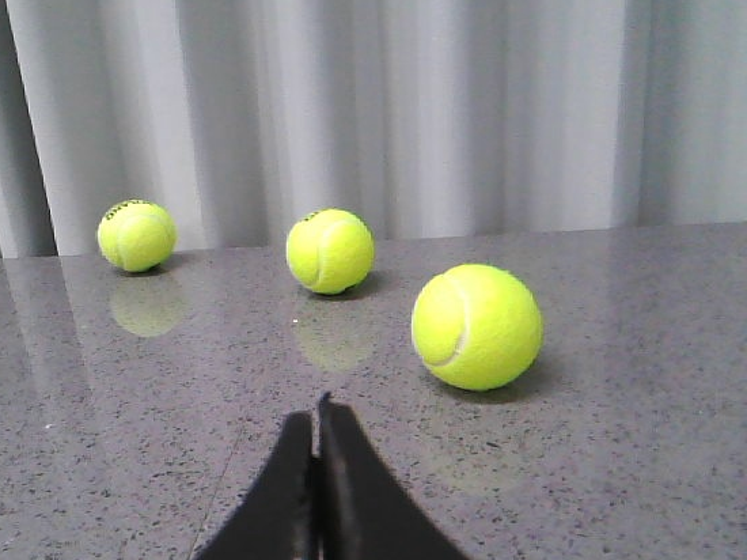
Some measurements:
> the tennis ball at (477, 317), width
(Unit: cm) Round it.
7 centimetres
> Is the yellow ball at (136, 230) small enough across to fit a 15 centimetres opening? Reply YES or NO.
YES
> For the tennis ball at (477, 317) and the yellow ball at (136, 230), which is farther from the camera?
The yellow ball
